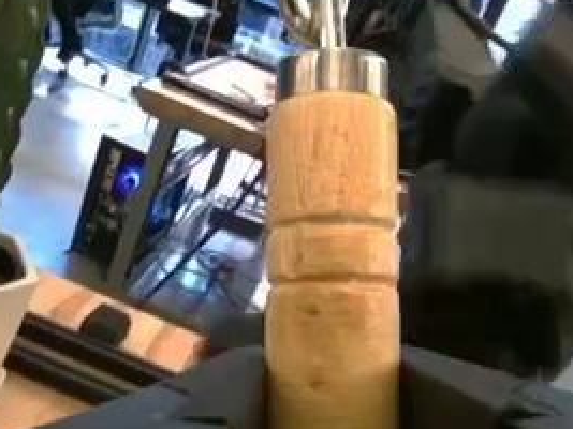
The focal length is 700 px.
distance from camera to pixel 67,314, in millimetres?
719 millimetres
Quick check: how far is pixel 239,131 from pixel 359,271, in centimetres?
173.4 centimetres
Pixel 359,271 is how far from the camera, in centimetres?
9.2 centimetres
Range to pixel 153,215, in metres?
2.156 metres
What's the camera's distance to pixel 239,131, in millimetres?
1807 millimetres
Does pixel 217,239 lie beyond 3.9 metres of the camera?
nope
